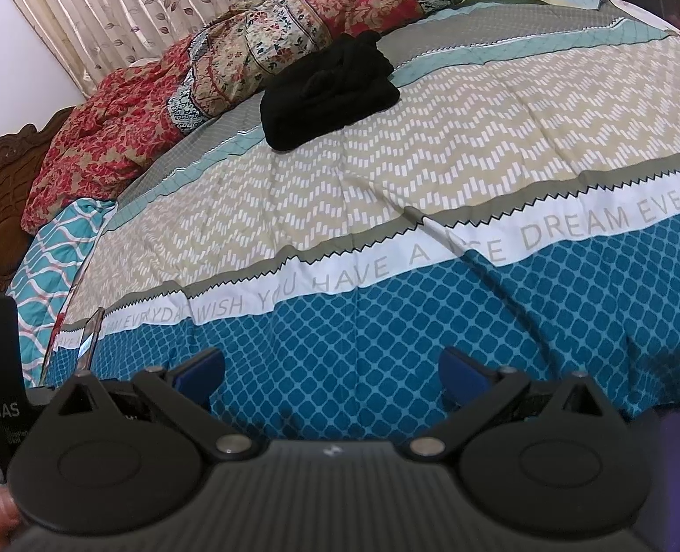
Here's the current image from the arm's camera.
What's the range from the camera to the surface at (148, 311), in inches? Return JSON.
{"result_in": 11.9}
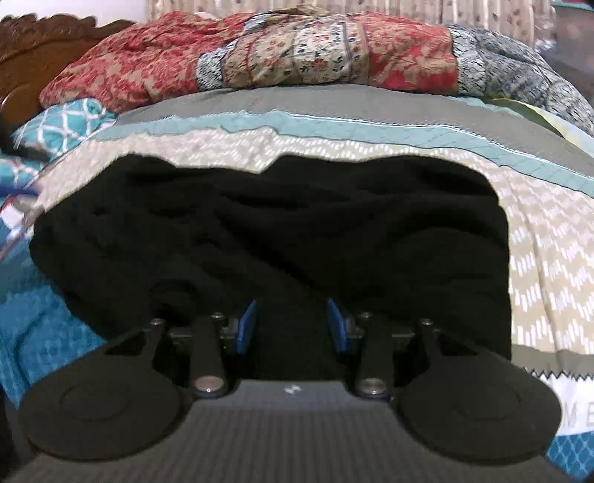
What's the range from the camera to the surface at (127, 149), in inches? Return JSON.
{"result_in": 16.4}
